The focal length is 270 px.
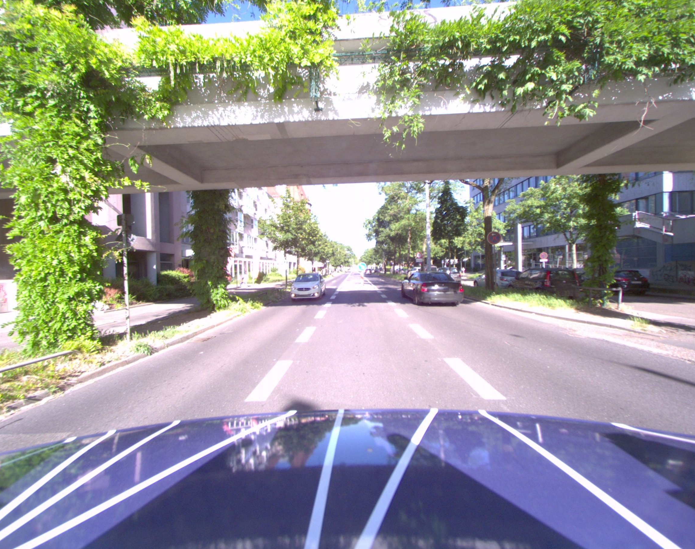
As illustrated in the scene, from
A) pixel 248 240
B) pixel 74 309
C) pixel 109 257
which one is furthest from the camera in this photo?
pixel 248 240

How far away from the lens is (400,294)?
675 inches

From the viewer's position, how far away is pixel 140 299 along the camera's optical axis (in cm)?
1274

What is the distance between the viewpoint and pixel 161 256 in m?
20.5

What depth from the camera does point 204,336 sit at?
7.81m

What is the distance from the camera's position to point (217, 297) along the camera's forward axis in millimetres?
10142

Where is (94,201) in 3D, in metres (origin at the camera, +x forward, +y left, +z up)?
(4.94, 4.67, 1.34)

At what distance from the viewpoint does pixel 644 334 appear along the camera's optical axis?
7.28 meters

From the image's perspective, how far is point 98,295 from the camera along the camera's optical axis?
5.30 m

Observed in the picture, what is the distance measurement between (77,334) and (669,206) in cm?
4022

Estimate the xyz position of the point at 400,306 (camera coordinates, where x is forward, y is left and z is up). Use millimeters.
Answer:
(12023, -2280, -1409)

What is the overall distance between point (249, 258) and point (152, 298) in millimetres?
27242

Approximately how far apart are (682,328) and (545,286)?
4.52 metres

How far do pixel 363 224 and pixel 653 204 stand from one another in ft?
138

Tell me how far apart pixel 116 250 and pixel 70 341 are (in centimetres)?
202

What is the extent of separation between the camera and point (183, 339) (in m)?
7.16

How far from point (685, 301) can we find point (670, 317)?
22.1ft

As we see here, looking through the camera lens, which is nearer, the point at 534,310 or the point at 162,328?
the point at 162,328

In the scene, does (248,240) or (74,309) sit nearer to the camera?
(74,309)

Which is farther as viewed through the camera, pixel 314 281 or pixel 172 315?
pixel 314 281

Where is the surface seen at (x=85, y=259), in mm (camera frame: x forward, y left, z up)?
(5001, 4892, 275)

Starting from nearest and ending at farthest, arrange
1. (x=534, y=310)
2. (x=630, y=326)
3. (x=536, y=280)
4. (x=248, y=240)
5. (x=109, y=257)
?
(x=109, y=257)
(x=630, y=326)
(x=534, y=310)
(x=536, y=280)
(x=248, y=240)

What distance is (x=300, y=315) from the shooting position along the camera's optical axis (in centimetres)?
1062
